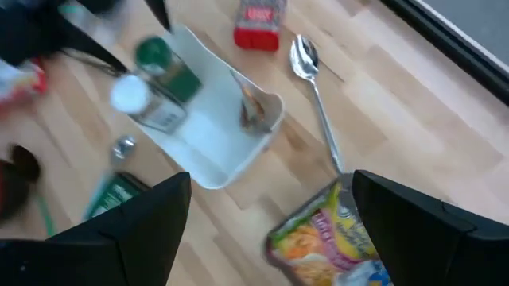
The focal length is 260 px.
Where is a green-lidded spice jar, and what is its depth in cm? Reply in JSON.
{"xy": [157, 62], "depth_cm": 30.0}
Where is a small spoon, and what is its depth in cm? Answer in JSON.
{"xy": [303, 52], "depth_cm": 37.2}
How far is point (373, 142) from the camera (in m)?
0.354
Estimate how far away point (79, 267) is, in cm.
4.8
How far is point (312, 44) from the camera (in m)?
0.375
